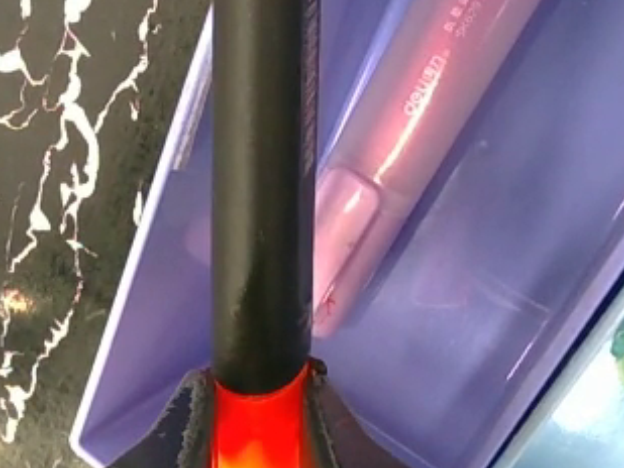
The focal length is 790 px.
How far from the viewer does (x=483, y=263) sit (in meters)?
0.190

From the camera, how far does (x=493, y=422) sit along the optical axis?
199 mm

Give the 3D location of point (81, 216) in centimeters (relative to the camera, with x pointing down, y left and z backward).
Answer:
(-0.5, 7.1, -24.1)

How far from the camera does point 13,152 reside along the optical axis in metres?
0.246

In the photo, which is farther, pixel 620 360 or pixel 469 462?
pixel 469 462

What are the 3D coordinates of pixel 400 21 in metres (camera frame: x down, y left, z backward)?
(-0.046, -0.019, -0.175)

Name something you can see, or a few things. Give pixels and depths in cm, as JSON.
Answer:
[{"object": "black-capped orange plastic highlighter", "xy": [267, 140], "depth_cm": 11.4}]

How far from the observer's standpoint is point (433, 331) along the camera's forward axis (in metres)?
0.199

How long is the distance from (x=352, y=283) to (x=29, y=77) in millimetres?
120

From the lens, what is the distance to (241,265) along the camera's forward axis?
12.3 centimetres

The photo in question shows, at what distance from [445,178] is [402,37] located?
0.114 ft

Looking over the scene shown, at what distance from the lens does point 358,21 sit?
0.589ft

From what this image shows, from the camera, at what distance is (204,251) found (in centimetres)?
16.6

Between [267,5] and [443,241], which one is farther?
[443,241]

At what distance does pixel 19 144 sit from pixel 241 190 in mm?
152

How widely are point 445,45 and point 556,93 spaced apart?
1.05 inches

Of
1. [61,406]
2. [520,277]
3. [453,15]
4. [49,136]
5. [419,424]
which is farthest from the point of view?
[61,406]

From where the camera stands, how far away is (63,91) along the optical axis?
23.2 cm
